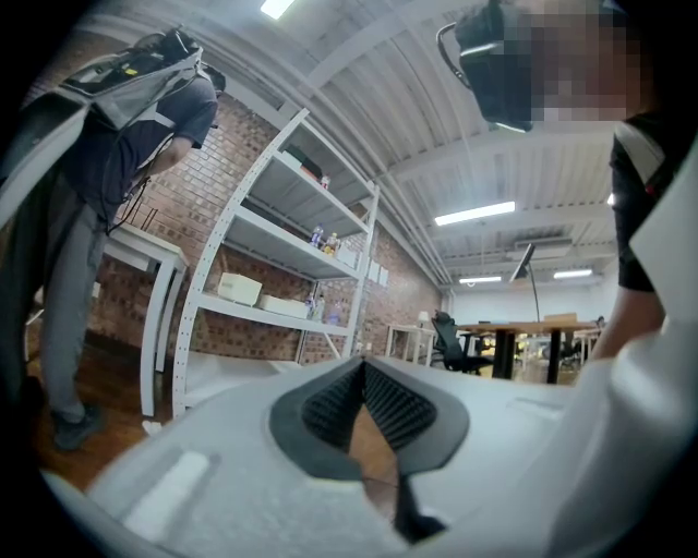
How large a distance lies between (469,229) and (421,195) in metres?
1.20

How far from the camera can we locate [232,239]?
0.99 meters

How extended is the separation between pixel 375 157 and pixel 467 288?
452.6 cm

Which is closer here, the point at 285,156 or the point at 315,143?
the point at 285,156

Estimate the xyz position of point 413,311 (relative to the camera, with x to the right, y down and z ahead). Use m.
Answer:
(1.267, 0.697, 3.242)

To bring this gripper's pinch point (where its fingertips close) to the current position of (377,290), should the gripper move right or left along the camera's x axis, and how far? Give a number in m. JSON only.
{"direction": "right", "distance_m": 0.359}

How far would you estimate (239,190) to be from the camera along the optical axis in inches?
23.77

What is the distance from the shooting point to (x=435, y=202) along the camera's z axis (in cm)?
248.9

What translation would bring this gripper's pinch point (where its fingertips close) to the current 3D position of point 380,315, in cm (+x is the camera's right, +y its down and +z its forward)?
(39.6, 50.5, 224.2)

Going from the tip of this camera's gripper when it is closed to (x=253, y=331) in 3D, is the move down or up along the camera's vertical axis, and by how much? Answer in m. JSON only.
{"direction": "down", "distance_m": 0.370}

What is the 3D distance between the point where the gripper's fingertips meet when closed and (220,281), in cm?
91.3

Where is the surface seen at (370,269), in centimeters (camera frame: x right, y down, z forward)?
(24.5, -10.6, 223.9)

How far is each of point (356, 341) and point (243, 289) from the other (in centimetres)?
155.5

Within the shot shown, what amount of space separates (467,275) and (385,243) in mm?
3224

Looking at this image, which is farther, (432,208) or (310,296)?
(432,208)

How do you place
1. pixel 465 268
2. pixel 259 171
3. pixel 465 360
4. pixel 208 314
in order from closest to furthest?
pixel 259 171, pixel 208 314, pixel 465 360, pixel 465 268

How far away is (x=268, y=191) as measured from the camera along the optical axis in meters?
1.06

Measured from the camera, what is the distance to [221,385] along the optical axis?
1.939 ft

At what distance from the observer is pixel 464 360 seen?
1.32 m

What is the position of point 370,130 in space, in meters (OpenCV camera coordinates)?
(0.222, -1.843, 1.644)

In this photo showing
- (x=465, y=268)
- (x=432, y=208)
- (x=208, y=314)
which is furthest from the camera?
(x=465, y=268)

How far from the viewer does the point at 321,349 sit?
158.4cm

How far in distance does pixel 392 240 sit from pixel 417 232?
0.47m

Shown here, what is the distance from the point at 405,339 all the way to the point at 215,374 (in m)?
2.82

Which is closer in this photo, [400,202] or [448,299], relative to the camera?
[400,202]

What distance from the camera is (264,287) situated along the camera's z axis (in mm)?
1244

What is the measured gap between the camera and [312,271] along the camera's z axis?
1343mm
